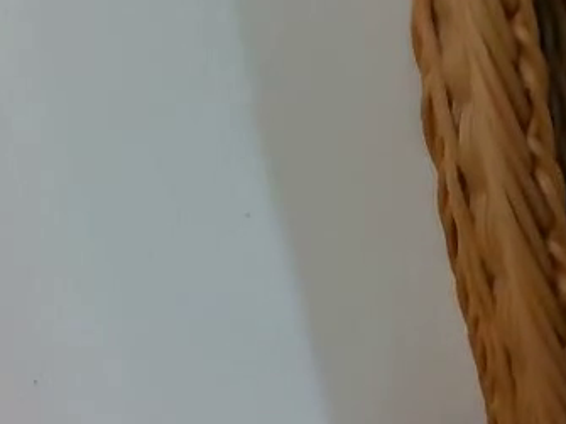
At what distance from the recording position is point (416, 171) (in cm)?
30.4

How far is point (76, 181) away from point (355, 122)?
83 mm

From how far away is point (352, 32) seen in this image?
29.8cm

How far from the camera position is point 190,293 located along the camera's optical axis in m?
0.272

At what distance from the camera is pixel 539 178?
223 mm

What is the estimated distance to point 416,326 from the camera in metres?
0.302

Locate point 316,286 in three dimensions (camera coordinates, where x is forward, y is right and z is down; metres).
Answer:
(0.289, 0.009, 0.021)

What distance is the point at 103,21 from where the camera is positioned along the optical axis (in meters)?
0.265

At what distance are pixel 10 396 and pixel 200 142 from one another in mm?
81

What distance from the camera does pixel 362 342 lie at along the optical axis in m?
0.295

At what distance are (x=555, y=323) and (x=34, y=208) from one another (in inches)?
4.97

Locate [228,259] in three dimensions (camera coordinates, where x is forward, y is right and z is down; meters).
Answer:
(0.277, -0.015, 0.013)

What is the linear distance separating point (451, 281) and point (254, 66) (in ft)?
0.285

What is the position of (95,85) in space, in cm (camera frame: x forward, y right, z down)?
(26.3, -4.8, -3.2)

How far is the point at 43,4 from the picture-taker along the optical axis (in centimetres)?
25.9

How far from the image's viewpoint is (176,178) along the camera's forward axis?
0.891ft

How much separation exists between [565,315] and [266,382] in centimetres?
8.9

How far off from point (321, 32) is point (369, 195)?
1.89 inches
